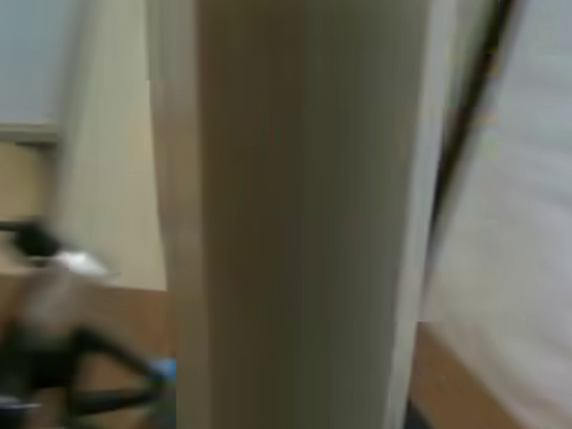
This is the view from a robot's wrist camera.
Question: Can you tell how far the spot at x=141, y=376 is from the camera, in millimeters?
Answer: Approximately 361 millimeters.

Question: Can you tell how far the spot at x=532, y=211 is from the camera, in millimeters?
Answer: Approximately 821 millimeters.

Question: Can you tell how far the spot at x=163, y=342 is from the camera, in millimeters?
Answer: Approximately 772 millimeters.

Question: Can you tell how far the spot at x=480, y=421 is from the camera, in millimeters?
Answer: Approximately 750 millimeters.

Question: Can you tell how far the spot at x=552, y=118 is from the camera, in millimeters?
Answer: Approximately 816 millimeters.

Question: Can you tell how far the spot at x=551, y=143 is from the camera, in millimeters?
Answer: Approximately 812 millimeters.

